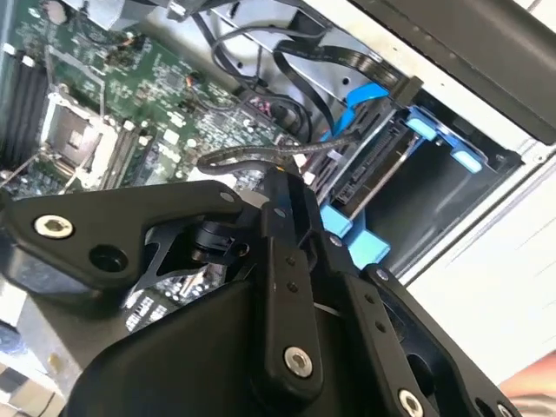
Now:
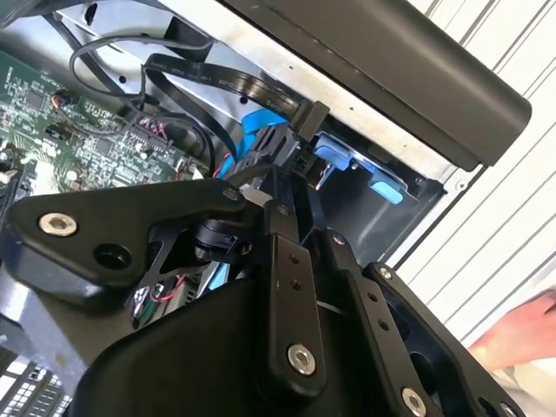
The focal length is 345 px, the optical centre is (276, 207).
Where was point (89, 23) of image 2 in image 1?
[232, 17]
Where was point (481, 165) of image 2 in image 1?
out of view
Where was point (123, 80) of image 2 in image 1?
[240, 66]
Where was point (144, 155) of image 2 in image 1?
[251, 130]
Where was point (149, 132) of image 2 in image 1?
[257, 110]
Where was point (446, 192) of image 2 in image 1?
[523, 163]
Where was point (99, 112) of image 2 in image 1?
[219, 91]
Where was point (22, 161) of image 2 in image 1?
[157, 128]
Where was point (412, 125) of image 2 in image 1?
[496, 101]
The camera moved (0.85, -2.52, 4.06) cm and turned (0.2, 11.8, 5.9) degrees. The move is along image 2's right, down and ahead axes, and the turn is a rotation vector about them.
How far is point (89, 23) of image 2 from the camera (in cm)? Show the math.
Match in image 1: (232, 17)
Lens distortion: small
Without the rotation = (232, 17) rotated by (-0.2, -11.8, -5.9) degrees = (136, 18)
Parallax in x = 136 − 89 = 47 px
Pixels from centre = 136 − 276 = -140 px
Depth = (focal length × move right − pixels from centre × move ahead) ÷ parallax = (345 × 0.85 − (-140) × 4.06) ÷ 47 = (293.25 − (-568.4)) ÷ 47 = 861.65 ÷ 47 = 18.3 cm
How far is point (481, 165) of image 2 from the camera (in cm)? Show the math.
Match in image 1: out of view, so can't triangulate
Depth by eye ≈ 14.5 cm
